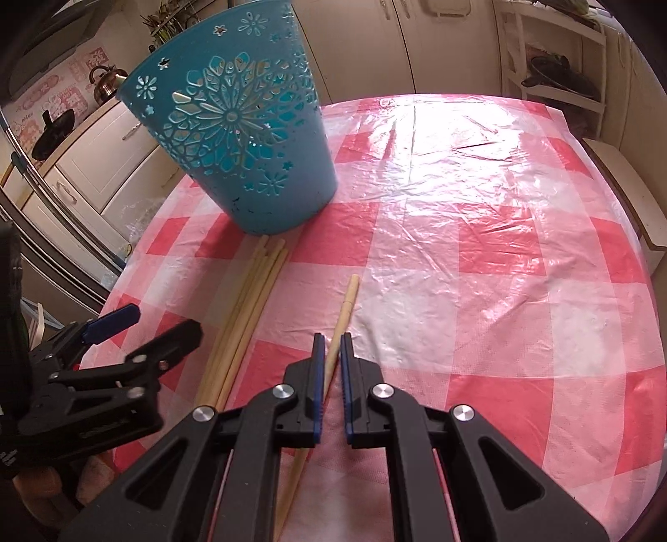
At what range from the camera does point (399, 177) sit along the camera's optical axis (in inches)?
7.39

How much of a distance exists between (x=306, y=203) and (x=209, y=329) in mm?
116

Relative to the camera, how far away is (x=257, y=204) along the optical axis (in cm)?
16.7

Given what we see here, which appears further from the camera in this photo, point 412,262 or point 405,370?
point 412,262

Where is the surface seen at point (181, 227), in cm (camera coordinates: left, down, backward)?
(17.7, -6.0, -25.6)

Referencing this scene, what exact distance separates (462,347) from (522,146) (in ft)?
0.654

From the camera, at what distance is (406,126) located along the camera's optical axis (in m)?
0.227

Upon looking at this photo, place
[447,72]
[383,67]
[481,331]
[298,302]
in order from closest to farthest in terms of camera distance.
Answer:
[481,331] → [298,302] → [447,72] → [383,67]

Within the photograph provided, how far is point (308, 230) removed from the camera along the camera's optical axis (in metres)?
0.186

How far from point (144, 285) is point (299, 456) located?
0.238 metres

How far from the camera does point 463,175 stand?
16.8 cm

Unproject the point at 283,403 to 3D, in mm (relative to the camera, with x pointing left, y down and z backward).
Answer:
(16, 39, -73)

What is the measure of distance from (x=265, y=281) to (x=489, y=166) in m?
0.195

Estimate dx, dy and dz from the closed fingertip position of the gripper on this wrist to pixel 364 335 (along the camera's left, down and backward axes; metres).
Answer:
(-0.015, -0.007, 0.000)

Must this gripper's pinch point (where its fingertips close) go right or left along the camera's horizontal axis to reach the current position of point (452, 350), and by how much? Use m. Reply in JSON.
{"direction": "right", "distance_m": 0.055}

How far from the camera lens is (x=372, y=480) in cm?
8.8

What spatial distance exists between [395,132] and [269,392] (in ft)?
0.831

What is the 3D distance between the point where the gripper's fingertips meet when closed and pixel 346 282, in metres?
0.042

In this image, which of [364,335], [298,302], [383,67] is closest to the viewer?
[364,335]

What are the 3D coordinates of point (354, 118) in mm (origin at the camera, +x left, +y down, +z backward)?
(-26, -197, -268)

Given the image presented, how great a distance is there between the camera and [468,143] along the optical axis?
18.7 cm

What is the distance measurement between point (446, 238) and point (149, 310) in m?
0.257

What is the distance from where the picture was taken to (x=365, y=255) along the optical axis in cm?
15.8

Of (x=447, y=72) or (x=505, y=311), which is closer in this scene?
(x=505, y=311)

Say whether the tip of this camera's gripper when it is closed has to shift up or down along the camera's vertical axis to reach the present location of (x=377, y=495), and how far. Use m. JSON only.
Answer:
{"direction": "down", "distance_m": 0.059}

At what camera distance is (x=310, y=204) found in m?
0.184

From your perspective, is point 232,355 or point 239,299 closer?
point 232,355
